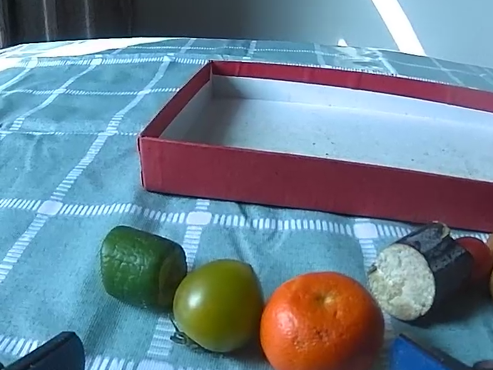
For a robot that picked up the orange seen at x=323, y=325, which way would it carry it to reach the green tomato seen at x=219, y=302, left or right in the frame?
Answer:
Left.
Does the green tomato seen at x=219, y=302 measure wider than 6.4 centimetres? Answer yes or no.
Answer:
No.
